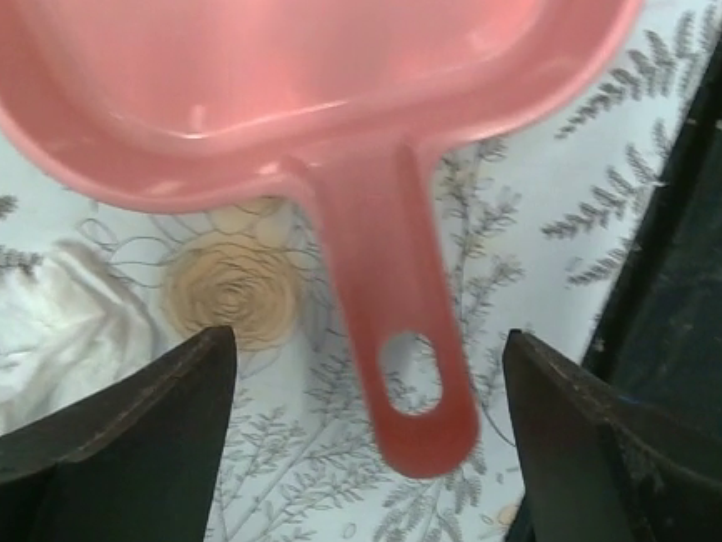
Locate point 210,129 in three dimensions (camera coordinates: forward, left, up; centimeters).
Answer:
(16.4, 3.7, 3.5)

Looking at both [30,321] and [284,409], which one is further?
[284,409]

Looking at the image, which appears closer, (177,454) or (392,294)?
(177,454)

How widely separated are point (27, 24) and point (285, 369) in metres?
0.114

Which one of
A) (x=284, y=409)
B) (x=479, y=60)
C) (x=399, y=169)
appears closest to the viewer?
(x=399, y=169)

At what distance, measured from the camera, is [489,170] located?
0.178m

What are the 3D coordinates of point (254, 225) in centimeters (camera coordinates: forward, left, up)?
(17.8, 2.9, 1.2)

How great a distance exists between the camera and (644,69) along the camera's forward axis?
0.169m

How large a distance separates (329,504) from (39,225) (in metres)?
0.133

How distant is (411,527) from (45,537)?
195 mm

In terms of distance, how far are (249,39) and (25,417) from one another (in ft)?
0.373

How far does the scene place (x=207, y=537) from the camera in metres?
0.233

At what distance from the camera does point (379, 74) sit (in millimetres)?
162

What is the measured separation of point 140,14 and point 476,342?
0.131 meters

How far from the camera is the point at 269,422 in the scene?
21.1 centimetres

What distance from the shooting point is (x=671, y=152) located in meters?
0.186

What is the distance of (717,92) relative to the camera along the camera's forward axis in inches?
7.04

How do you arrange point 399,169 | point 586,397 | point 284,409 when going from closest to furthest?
point 586,397 → point 399,169 → point 284,409

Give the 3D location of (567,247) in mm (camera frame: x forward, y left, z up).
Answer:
(192, -61, 7)

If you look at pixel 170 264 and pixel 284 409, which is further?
pixel 284 409

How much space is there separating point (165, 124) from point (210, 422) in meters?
0.076

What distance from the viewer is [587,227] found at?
190 mm

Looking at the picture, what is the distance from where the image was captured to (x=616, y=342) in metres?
0.217
